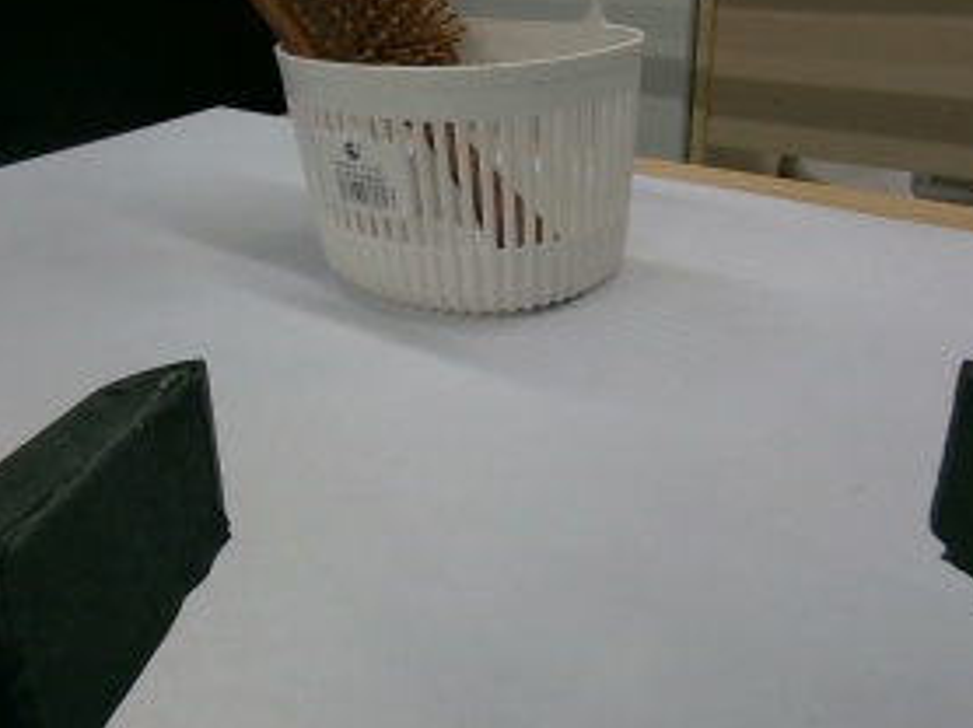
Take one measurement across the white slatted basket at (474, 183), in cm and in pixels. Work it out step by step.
True size ≈ 14.8 cm
Edge pixels: (316, 220), (640, 79)
Size in pixels = √((640 − 316)² + (220 − 79)²) = 353 px
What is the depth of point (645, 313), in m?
0.32
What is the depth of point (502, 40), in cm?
36.3
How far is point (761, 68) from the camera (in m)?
1.40
